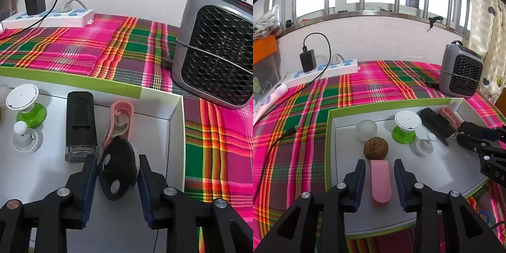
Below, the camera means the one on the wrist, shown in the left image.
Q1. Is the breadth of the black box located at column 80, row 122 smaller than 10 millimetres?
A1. Nope

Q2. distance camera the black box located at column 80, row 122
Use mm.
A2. 134 millimetres

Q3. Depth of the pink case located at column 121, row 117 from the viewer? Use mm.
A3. 146 millimetres

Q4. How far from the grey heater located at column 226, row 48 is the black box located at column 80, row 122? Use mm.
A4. 158 millimetres

